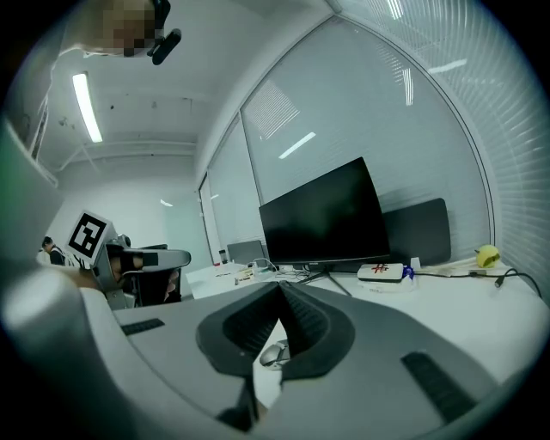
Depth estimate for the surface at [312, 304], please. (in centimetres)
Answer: Approx. 7 centimeters
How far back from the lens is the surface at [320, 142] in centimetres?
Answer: Approx. 63 centimeters
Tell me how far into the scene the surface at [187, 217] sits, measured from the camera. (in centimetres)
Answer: Approx. 258 centimeters
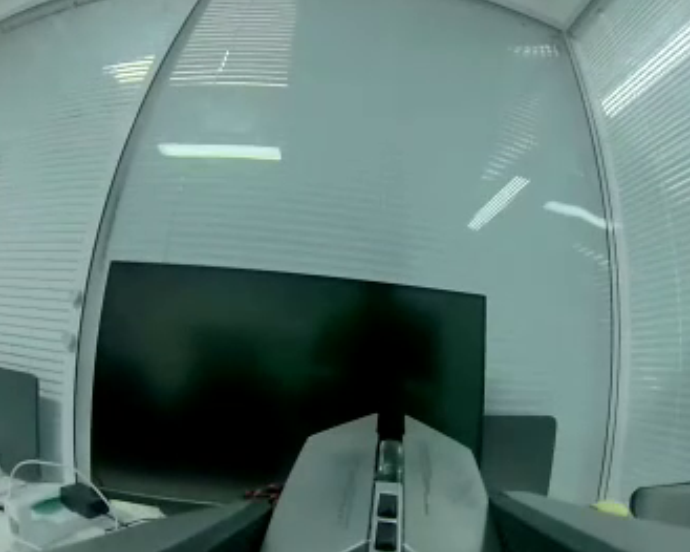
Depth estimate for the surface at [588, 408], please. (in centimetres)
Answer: Approx. 60 centimeters
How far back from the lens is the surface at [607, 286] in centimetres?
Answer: Approx. 69 centimeters
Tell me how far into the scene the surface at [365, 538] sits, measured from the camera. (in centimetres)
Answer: Approx. 7 centimeters
